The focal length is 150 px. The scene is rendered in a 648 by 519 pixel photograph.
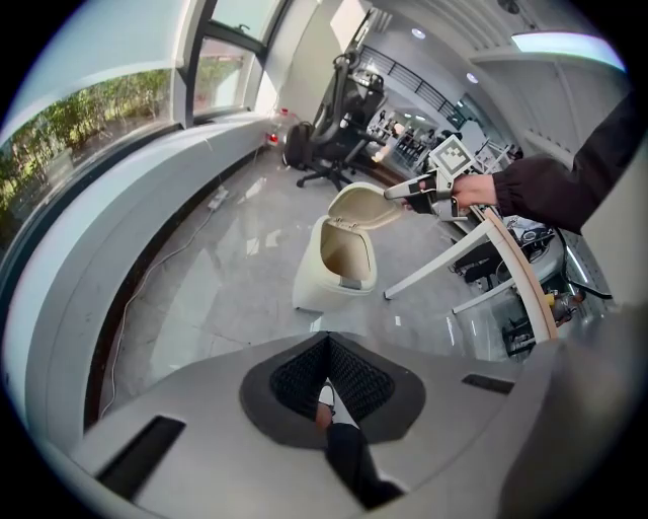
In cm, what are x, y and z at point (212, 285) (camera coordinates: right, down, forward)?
(-51.3, 12.2, 59.4)

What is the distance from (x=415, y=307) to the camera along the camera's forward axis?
3.270 ft

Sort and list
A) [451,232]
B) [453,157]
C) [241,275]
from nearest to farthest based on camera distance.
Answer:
[453,157], [241,275], [451,232]

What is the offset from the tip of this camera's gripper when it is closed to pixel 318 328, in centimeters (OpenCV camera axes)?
(-4.3, 27.9, 57.2)

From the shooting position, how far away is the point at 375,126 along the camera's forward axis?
393.4 cm

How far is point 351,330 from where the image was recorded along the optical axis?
0.738m

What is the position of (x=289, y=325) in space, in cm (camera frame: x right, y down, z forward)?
(-16.4, 30.2, 64.2)

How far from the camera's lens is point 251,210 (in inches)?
35.64

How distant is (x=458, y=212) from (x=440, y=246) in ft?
6.708

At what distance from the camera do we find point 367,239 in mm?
549

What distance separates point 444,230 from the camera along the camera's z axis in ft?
7.607

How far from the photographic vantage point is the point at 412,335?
86.0 cm

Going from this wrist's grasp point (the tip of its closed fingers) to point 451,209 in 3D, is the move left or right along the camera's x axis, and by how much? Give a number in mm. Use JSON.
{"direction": "right", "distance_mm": 244}

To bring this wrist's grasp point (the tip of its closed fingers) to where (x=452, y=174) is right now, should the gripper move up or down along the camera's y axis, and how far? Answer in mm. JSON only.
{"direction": "up", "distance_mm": 203}

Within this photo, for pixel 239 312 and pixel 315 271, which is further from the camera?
pixel 239 312

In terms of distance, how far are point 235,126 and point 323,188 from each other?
882mm

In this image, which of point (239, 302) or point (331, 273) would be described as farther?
point (239, 302)

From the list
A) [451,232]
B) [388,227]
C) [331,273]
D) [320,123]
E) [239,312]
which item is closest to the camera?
[331,273]

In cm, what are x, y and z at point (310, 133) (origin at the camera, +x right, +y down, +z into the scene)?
(-14.4, -115.9, 118.4)

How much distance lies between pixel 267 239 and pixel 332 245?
40.0 cm

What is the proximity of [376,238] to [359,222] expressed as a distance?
31.51 inches

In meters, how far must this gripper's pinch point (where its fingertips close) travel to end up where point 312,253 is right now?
0.328

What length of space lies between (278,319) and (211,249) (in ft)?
1.610

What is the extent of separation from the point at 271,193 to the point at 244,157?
1.509 feet

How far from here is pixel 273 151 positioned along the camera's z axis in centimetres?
133.8

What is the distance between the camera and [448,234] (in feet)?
7.496
